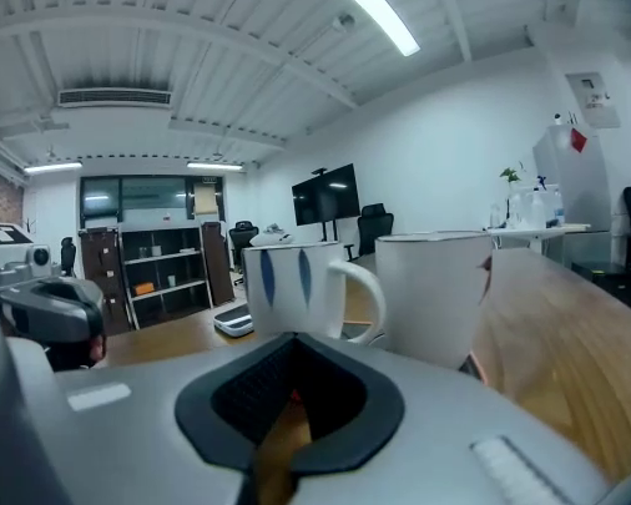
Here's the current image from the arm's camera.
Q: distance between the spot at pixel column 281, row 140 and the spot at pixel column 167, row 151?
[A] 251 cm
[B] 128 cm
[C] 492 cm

[A]

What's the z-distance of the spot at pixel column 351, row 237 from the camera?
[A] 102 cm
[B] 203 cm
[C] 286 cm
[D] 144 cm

[C]

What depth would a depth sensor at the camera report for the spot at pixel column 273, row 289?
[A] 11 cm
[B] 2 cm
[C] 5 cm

[A]

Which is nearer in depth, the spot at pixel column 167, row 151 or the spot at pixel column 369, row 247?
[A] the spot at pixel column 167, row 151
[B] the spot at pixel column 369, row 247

[B]

